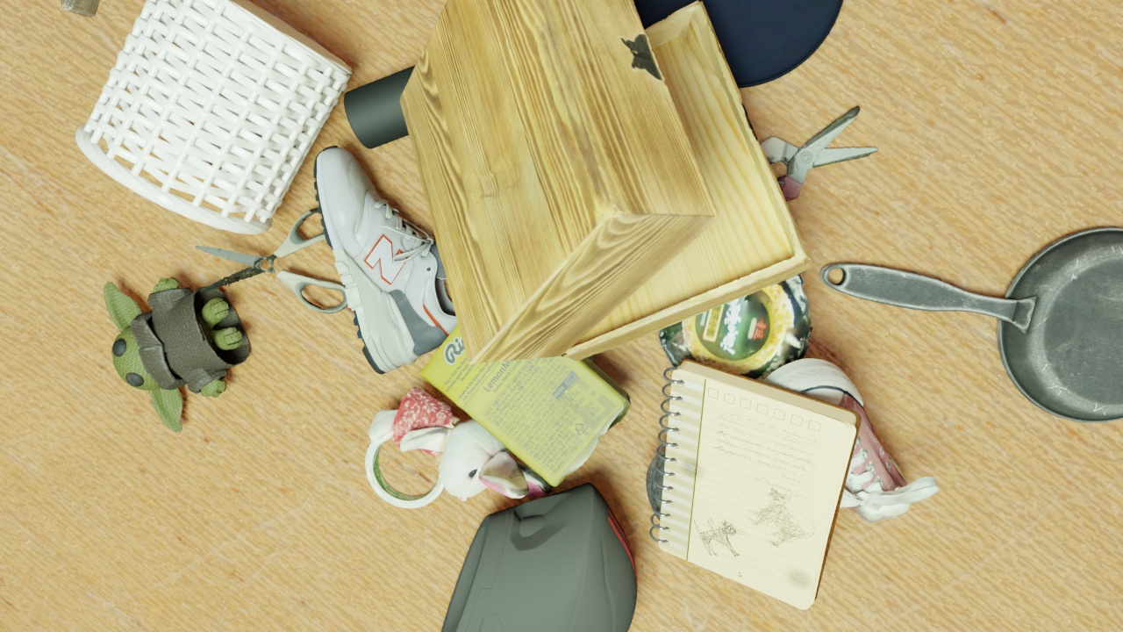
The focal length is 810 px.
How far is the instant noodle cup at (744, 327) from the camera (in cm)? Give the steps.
Edge pixels: (672, 365), (810, 311)
True size ≈ 14.1 cm
Size in pixels = √((810 - 672)² + (365 - 311)²) = 148 px
Depth = focal length × true size / size in pixels = 810 × 14.1 / 148 = 77.2 cm
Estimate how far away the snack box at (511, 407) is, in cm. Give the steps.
Edge pixels: (452, 330), (594, 451)
True size ≈ 18.1 cm
Size in pixels = √((594 - 452)² + (451 - 330)²) = 187 px
Depth = focal length × true size / size in pixels = 810 × 18.1 / 187 = 78.4 cm
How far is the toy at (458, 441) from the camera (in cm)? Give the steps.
Edge pixels: (382, 410), (523, 499)
True size ≈ 17.0 cm
Size in pixels = √((523 - 382)² + (499 - 410)²) = 167 px
Depth = focal length × true size / size in pixels = 810 × 17.0 / 167 = 82.5 cm
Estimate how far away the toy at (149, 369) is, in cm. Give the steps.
Edge pixels: (172, 278), (173, 431)
True size ≈ 16.8 cm
Size in pixels = √((173 - 172)² + (431 - 278)²) = 153 px
Depth = focal length × true size / size in pixels = 810 × 16.8 / 153 = 88.9 cm
